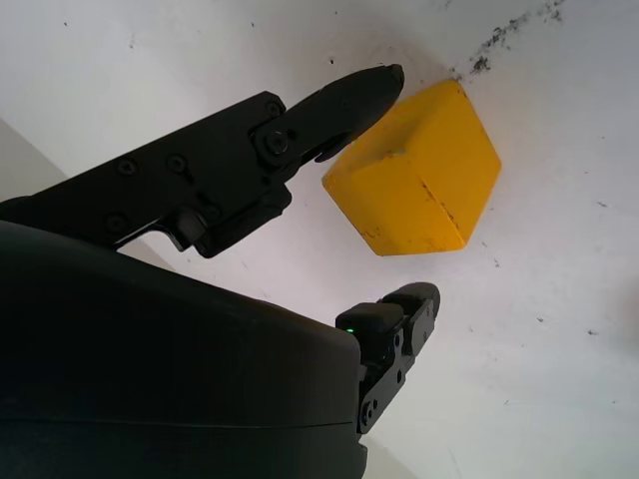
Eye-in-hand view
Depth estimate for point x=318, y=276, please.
34.8 centimetres

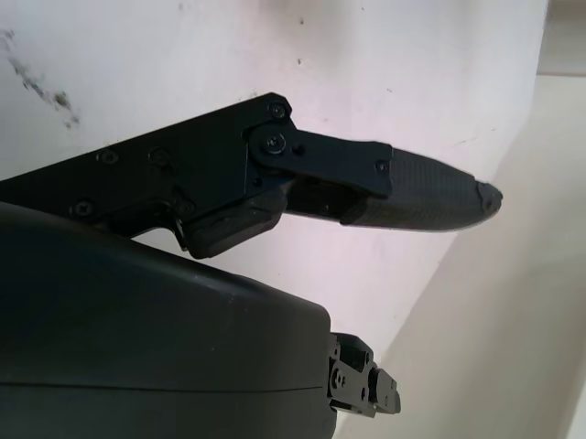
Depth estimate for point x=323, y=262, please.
36.0 centimetres

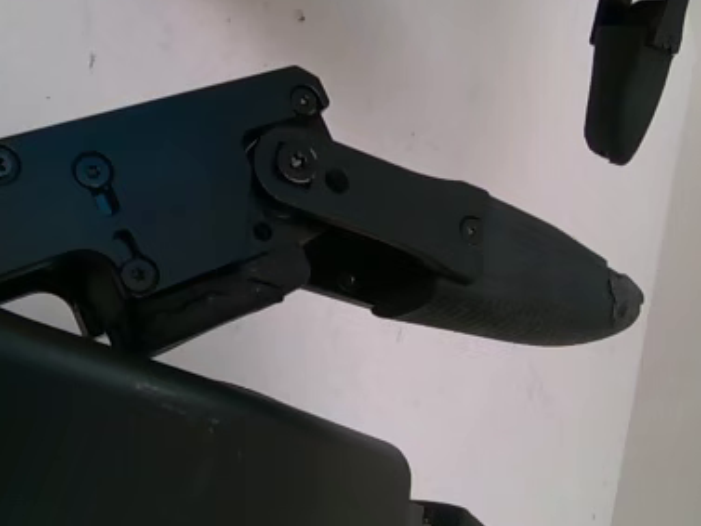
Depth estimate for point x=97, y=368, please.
6.5 centimetres

